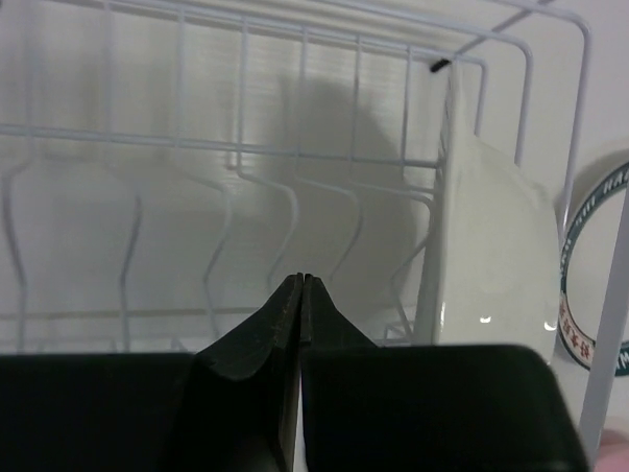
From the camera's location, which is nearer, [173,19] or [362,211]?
[173,19]

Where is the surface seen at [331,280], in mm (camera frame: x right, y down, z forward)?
(10, 27, 250)

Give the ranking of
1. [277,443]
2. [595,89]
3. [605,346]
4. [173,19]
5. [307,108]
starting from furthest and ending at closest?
1. [595,89]
2. [307,108]
3. [173,19]
4. [605,346]
5. [277,443]

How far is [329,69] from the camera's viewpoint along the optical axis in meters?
0.229

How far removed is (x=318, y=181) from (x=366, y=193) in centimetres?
3.1

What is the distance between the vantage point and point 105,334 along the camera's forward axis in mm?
223

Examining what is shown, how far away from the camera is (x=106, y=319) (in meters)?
0.222

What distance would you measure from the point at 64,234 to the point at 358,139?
0.167 meters

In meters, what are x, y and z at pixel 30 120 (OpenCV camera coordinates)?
(-0.135, -0.055, 0.194)

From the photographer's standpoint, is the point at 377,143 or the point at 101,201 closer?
the point at 101,201

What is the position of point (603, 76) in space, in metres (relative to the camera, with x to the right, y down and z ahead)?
(0.204, -0.112, 0.281)

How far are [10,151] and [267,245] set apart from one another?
134 mm

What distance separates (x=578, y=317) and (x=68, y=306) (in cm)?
35.0

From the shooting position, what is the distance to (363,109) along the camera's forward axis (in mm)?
239

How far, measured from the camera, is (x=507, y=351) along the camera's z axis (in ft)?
0.113

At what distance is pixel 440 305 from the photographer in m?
0.156

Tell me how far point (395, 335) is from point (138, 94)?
0.690ft

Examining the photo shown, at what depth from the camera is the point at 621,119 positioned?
0.960 ft

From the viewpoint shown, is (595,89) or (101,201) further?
(595,89)

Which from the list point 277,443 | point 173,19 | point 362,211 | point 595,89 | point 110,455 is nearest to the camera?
point 110,455

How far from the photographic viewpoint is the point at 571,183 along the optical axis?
0.937 feet

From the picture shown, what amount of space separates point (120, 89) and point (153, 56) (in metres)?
0.023

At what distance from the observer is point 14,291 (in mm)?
208
